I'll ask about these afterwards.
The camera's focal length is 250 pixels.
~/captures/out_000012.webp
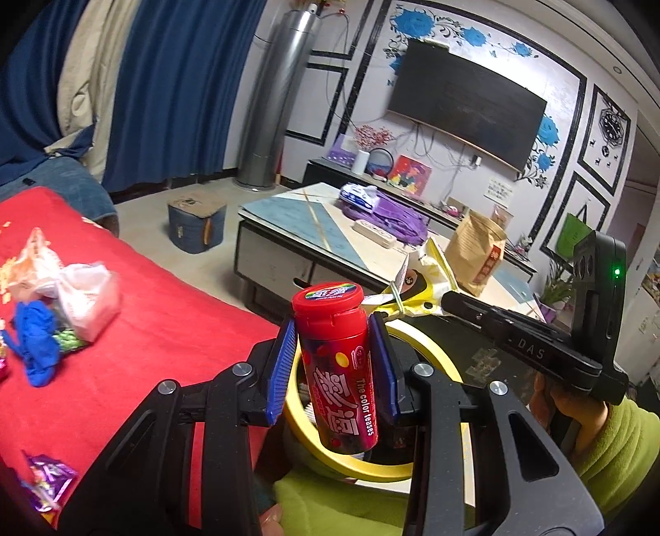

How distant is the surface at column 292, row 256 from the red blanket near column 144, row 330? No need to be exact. 2ft.
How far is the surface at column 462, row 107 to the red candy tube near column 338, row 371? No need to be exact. 7ft.
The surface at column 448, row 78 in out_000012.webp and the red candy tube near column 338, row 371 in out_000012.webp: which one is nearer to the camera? The red candy tube near column 338, row 371 in out_000012.webp.
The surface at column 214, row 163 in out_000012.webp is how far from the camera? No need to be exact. 6ft.
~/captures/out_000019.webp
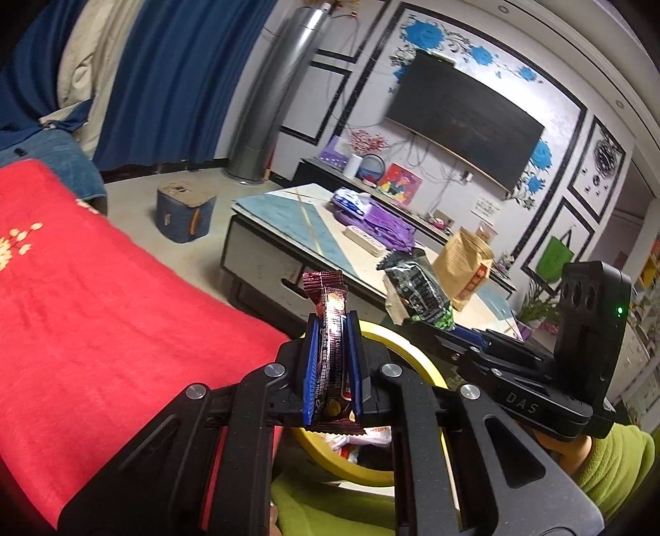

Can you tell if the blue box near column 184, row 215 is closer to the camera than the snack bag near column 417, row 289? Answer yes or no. No.
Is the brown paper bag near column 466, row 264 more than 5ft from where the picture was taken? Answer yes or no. No.
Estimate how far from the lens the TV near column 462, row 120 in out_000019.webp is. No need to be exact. 5ft.
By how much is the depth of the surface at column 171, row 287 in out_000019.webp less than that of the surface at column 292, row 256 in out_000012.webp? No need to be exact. 2ft.
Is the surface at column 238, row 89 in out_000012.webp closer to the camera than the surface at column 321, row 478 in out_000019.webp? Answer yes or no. No.
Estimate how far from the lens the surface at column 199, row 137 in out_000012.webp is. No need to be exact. 6ft.
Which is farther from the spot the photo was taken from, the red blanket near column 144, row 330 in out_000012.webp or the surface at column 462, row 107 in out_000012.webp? The surface at column 462, row 107 in out_000012.webp.
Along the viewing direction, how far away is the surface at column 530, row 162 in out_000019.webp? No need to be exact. 5ft.
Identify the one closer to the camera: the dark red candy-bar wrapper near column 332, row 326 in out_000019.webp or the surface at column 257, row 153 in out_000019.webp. The dark red candy-bar wrapper near column 332, row 326 in out_000019.webp.
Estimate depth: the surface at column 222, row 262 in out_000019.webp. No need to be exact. 3ft.
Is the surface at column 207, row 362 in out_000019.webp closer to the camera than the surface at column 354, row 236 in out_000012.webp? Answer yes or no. Yes.
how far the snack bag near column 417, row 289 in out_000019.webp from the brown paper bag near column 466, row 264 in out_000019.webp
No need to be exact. 2ft.
